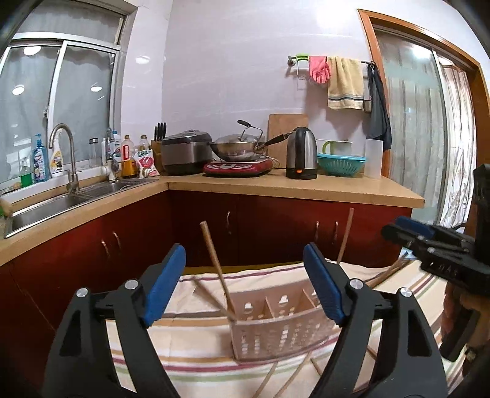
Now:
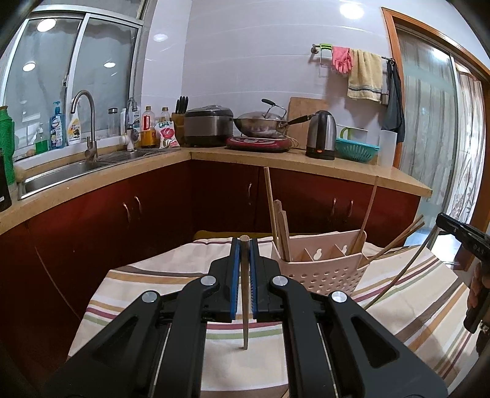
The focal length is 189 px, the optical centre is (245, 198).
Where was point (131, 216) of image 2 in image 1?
[110, 253]
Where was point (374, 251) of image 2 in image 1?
[366, 275]
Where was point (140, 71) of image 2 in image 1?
[118, 98]
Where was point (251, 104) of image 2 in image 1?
[231, 125]
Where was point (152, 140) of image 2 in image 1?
[132, 169]
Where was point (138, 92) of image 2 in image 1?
[118, 120]
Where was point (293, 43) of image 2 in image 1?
[269, 57]
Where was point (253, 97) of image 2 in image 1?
[231, 117]
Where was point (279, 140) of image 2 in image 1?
[257, 163]
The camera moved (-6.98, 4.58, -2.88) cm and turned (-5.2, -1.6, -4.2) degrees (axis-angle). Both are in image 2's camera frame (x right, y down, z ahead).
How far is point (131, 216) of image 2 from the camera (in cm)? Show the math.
Same point in image 1: (110, 253)
Lens distortion: too large to triangulate
Depth by eye: about 60.1 cm
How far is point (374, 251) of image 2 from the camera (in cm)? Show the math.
Same point in image 1: (366, 275)
Lens distortion: too large to triangulate
Depth by eye: about 49.4 cm
